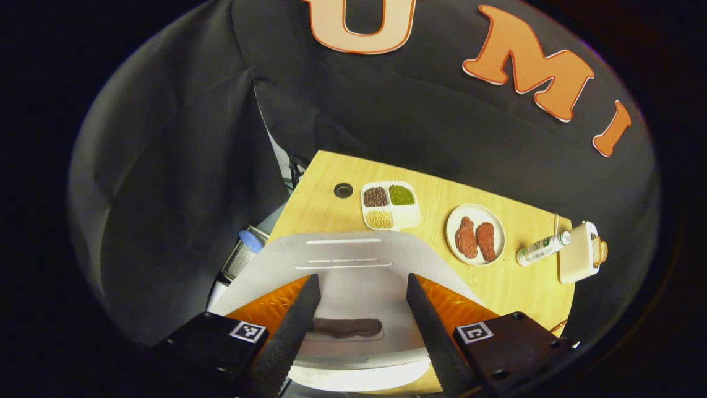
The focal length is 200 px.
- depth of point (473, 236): 46.6 centimeters
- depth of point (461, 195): 57.6 centimeters
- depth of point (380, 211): 53.2 centimeters
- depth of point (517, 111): 32.2 centimeters
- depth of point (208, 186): 60.3 centimeters
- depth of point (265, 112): 74.9 centimeters
